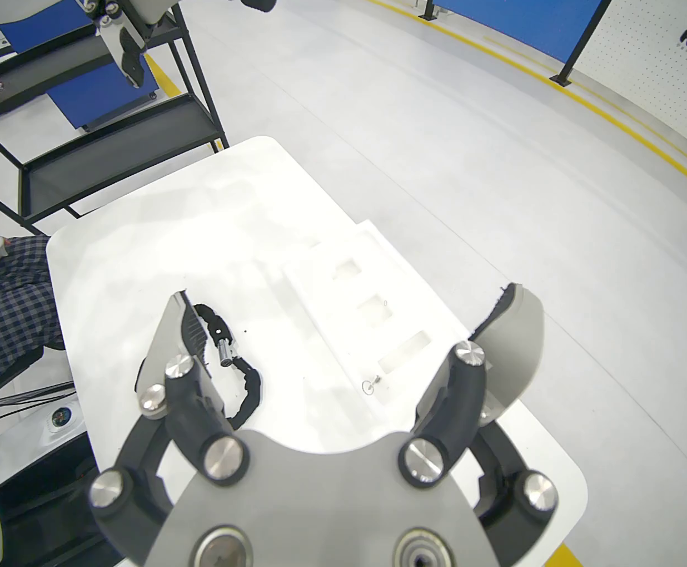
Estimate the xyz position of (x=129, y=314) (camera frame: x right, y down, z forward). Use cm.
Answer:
(-40.1, 5.9, 47.4)

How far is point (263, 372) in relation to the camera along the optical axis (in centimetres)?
44.3

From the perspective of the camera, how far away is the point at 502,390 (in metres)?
0.080

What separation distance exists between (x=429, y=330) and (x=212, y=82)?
2.382 metres

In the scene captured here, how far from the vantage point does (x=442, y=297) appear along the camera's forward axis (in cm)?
115.9

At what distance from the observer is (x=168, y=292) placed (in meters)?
0.496

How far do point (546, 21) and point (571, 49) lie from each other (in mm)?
277

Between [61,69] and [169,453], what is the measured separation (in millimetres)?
1054

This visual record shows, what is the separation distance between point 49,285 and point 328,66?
2.227 m

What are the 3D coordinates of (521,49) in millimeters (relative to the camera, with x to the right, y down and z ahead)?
(1496, -1951, 2023)

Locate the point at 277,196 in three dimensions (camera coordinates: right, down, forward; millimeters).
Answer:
(-156, -201, 604)

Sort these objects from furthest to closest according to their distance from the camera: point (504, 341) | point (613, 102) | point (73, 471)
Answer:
1. point (613, 102)
2. point (73, 471)
3. point (504, 341)

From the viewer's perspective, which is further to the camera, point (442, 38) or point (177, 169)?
point (442, 38)

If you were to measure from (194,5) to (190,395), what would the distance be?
422.1 centimetres

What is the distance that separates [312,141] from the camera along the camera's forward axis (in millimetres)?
1568

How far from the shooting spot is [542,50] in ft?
6.064

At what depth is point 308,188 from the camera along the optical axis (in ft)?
2.017

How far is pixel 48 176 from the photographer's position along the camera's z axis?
0.894 meters

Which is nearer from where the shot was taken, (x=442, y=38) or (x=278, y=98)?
(x=278, y=98)

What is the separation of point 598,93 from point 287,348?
9.336 ft

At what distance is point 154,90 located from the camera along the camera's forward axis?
177.0 cm

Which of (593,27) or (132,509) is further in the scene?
(593,27)

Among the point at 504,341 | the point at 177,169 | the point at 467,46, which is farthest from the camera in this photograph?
the point at 467,46
